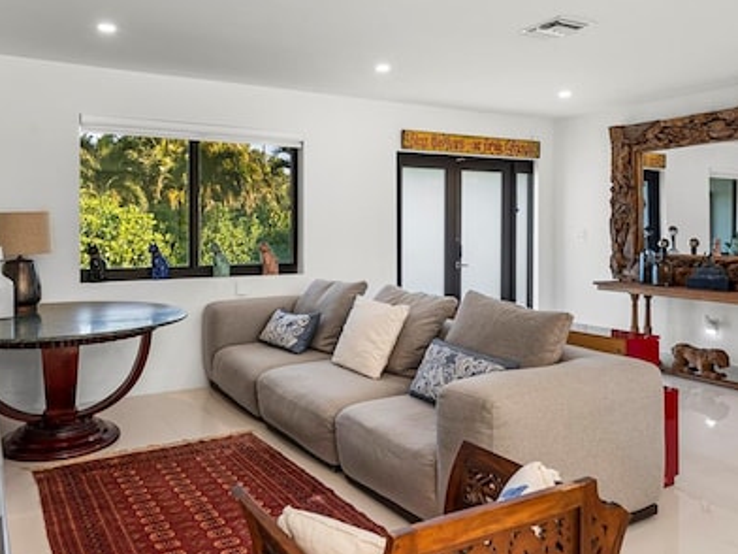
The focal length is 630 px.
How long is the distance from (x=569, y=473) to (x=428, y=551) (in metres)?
1.49

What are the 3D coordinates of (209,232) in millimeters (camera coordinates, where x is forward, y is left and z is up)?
(4866, 1257, 350)

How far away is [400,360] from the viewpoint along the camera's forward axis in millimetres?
3673

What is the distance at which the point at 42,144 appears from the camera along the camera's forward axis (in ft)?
13.3

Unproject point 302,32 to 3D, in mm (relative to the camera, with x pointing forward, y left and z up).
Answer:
(3562, 391, 1420)

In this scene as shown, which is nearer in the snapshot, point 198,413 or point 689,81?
point 198,413

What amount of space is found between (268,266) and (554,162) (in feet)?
11.3

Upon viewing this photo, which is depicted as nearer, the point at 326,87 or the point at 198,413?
the point at 198,413

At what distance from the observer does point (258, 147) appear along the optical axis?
5040mm

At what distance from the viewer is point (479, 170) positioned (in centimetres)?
643

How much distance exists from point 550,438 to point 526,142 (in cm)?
454

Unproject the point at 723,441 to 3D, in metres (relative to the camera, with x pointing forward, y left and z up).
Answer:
(3.99, -2.06, -0.95)

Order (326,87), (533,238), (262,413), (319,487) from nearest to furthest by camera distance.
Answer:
(319,487) → (262,413) → (326,87) → (533,238)

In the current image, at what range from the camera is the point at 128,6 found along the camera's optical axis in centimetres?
304

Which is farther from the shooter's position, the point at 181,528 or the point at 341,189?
the point at 341,189

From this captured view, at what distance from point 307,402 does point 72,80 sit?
275 cm

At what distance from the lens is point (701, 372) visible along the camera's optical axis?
5.44m

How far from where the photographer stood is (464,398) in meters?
2.46

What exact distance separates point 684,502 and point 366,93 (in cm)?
365

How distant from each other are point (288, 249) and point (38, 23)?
2.59 meters

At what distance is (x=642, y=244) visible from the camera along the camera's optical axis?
6.01m

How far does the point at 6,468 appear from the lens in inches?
127

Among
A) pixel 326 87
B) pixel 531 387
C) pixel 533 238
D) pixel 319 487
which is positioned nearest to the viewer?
pixel 531 387
